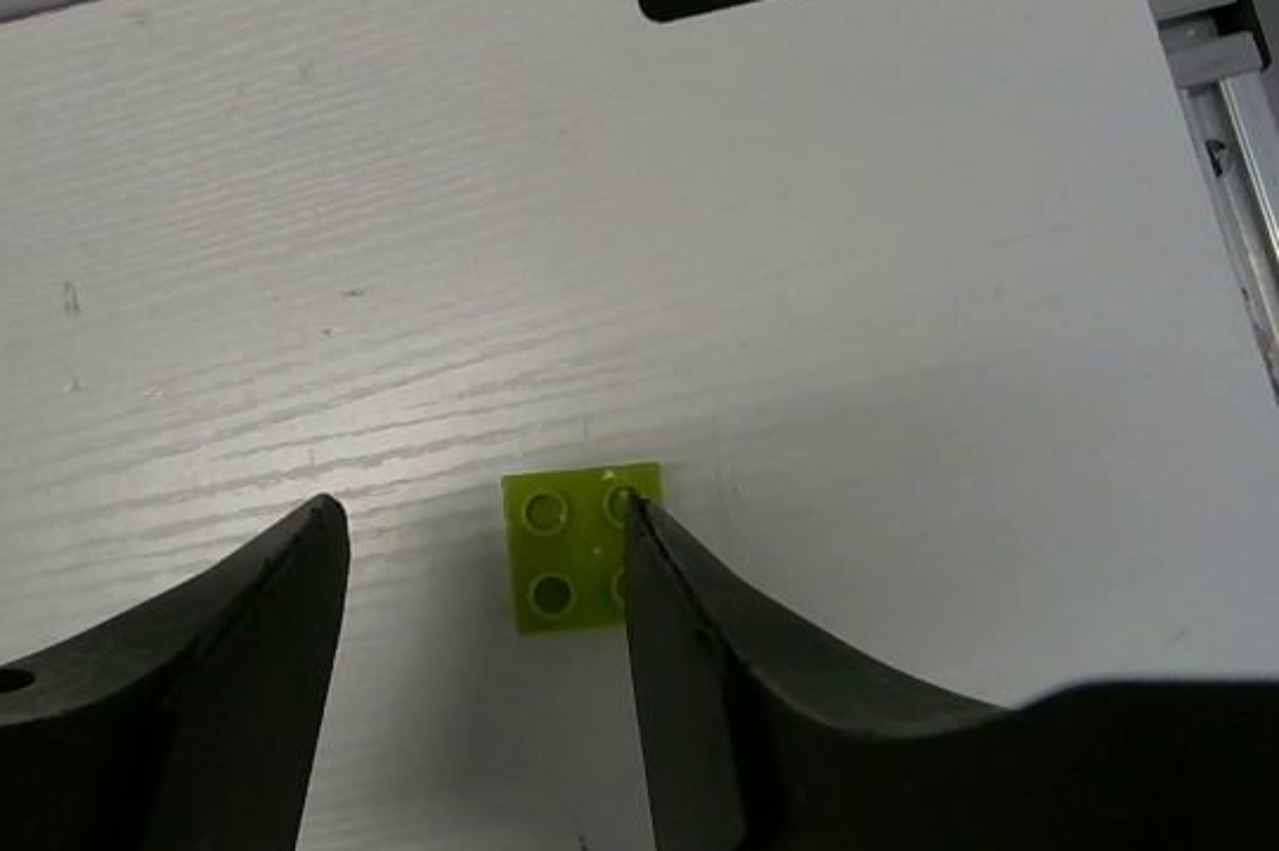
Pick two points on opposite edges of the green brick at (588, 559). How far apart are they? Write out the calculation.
Physical size ≈ 3.0 cm
Edges: (580, 469), (594, 624)
Size in the image = √((594 − 580)² + (624 − 469)²) = 156 px
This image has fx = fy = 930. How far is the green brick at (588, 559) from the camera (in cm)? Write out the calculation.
Depth = focal length × physical size ÷ size in the image = 930 × 3.0 ÷ 156 = 17.9 cm
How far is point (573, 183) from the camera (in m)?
0.207
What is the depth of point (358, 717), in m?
0.198
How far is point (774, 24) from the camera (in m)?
0.210
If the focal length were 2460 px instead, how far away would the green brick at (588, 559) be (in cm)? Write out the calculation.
Depth = focal length × physical size ÷ size in the image = 2460 × 3.0 ÷ 156 = 47.3 cm
